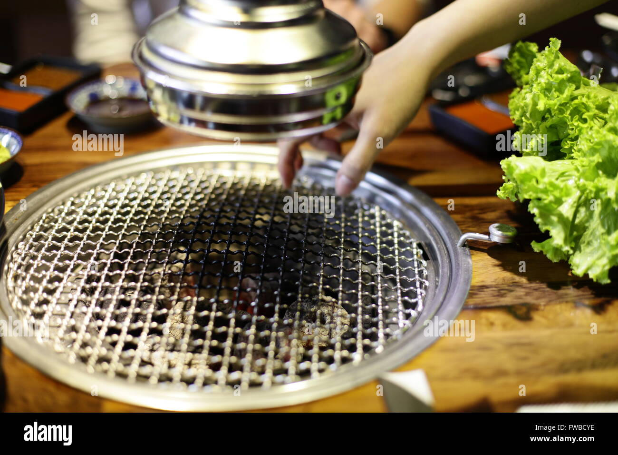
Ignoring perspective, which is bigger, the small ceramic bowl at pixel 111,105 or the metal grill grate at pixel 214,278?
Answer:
metal grill grate
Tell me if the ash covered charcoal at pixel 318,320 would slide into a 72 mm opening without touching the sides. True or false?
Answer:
True.
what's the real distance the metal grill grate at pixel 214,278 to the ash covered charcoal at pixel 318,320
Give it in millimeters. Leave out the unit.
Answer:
112
